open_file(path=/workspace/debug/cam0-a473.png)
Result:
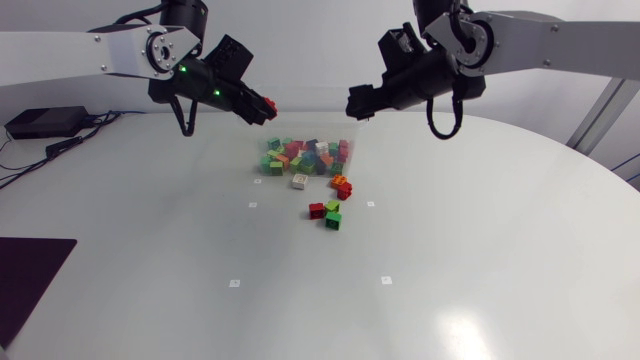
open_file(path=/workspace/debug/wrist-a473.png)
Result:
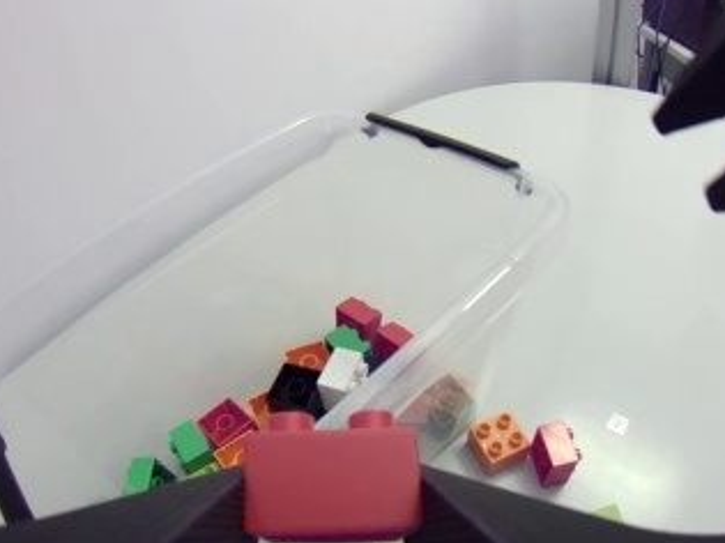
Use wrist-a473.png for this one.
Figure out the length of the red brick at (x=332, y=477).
3.1cm
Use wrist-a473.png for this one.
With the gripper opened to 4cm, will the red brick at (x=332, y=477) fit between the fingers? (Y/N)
Y
